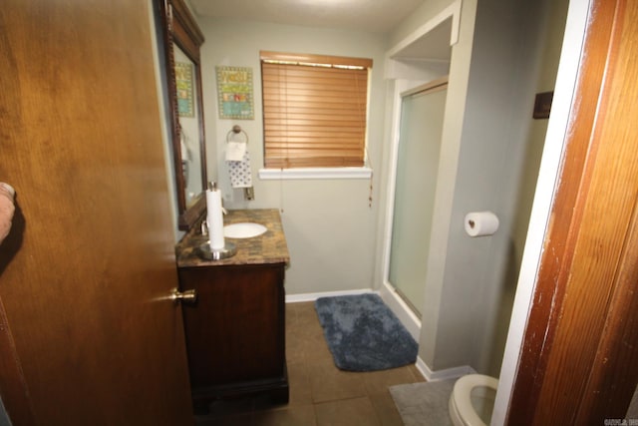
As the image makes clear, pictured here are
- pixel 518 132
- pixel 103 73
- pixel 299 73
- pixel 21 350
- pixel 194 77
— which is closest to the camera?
pixel 21 350

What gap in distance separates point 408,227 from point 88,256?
2.17 m

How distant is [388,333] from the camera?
2.18 m

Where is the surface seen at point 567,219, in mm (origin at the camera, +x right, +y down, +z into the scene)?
(367, 10, 410)

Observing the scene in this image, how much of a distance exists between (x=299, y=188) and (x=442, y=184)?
1.19 m

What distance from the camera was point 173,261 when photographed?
98cm

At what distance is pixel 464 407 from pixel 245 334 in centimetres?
104

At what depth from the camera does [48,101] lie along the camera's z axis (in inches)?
15.9

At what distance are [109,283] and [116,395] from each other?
0.23 metres

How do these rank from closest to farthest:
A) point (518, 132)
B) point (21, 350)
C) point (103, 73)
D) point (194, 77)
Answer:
point (21, 350), point (103, 73), point (518, 132), point (194, 77)

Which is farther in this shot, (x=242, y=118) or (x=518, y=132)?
(x=242, y=118)

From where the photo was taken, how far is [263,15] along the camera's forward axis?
193cm

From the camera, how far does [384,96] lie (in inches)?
91.4

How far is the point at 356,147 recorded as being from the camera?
2.41m

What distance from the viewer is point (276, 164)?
231 cm

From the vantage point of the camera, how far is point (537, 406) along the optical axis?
471mm

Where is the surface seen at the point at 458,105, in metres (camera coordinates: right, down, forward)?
(0.71, -0.55, 1.42)

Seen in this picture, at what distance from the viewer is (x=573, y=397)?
449 mm

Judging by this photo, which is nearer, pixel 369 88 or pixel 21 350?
pixel 21 350

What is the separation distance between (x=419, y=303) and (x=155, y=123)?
2.14 m

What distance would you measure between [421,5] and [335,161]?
3.89ft

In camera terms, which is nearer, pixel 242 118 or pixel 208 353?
pixel 208 353

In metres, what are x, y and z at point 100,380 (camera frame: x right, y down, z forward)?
(-0.40, 0.30, 0.50)
